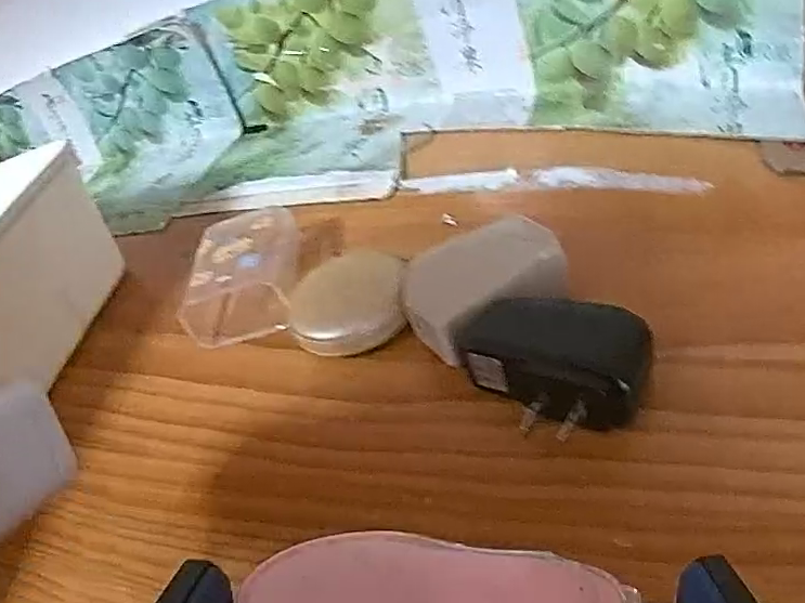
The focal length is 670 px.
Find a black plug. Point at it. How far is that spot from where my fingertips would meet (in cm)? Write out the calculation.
Where the fingertips would meet: pixel (464, 571), depth: about 12.9 cm
Black plug: pixel (576, 361), depth: about 20.3 cm
Ahead = object depth - fingertip depth = 20.3 - 12.9 = 7.4 cm
Right of the fingertips: about 3.5 cm
Down from the fingertips: about -4.4 cm
Total distance = sqrt(ahead^2 + right^2 + down^2) = sqrt(7.4^2 + 3.5^2 + (-4.4)^2) = 9.3 cm
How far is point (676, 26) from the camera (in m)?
0.307
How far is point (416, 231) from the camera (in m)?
0.307
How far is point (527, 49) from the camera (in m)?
0.345
